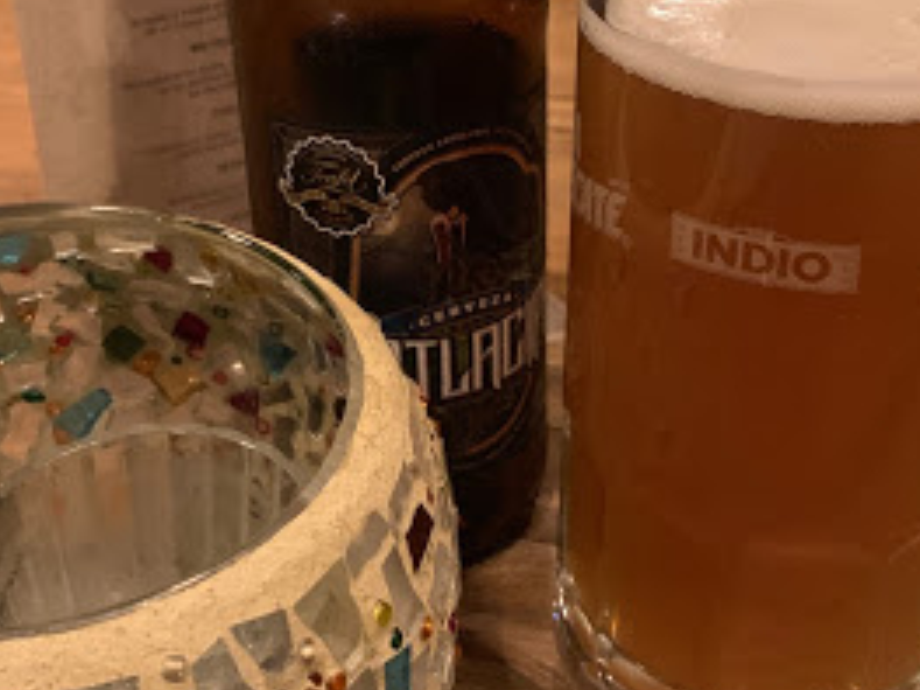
The range from the camera to the bottle label is 61.6 centimeters.
